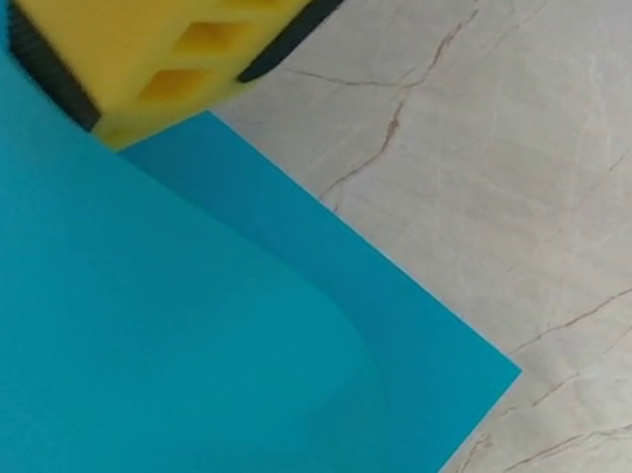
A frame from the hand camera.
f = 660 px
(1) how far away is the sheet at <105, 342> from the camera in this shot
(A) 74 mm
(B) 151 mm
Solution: B
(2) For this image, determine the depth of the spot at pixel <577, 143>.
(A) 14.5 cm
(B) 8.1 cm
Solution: A
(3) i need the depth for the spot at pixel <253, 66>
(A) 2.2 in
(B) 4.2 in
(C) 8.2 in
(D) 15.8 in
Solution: B
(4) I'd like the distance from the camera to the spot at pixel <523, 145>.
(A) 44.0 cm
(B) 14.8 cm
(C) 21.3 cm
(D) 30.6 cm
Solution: B
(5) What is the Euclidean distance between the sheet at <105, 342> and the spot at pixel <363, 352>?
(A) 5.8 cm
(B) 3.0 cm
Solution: A
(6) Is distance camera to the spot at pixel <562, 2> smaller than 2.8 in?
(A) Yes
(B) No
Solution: B
